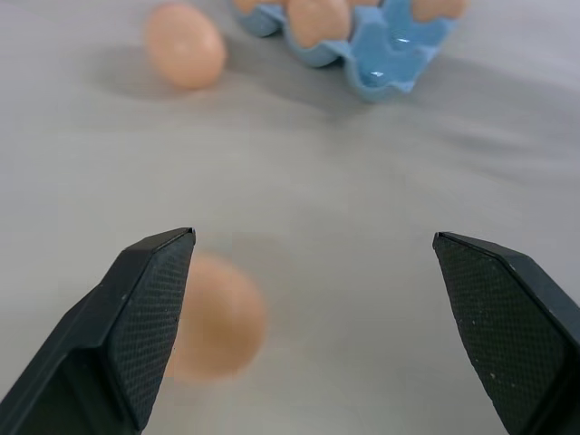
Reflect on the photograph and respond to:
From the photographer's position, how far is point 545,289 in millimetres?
65

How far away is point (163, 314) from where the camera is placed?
7.8 centimetres

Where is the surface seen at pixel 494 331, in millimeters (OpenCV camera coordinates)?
(43, 24, 74)

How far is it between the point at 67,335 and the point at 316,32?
0.205m

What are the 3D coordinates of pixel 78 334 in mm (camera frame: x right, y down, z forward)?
(-34, 19, 57)

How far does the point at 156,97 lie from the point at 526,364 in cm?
19.4

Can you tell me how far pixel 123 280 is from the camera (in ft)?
0.219

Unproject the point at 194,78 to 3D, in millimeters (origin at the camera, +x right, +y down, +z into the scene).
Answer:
(-51, -75, 191)

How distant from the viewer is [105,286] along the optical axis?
66mm

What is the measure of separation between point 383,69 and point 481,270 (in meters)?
0.181

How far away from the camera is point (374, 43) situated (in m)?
0.223

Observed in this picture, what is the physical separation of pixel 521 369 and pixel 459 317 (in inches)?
0.91

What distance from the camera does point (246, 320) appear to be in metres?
0.115

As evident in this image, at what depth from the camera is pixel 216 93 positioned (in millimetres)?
203

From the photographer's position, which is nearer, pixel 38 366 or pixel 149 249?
pixel 38 366

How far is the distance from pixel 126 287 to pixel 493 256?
7.4 cm

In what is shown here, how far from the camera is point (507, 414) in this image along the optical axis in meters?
0.069

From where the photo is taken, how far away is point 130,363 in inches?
2.47

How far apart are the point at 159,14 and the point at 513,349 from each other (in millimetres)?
208
